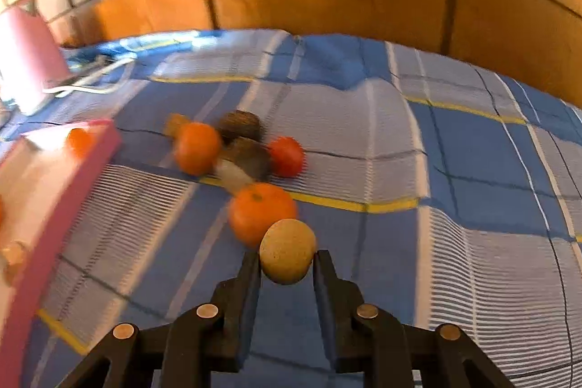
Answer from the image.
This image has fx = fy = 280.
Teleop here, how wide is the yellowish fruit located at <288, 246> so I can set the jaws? 0.022 m.
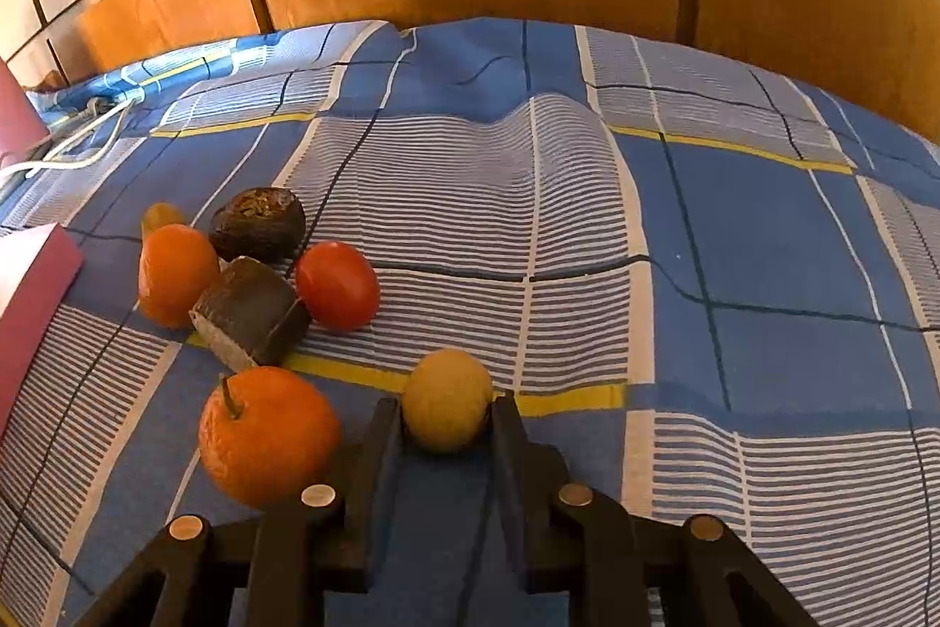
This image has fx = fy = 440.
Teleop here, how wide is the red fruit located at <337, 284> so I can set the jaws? 0.024 m.
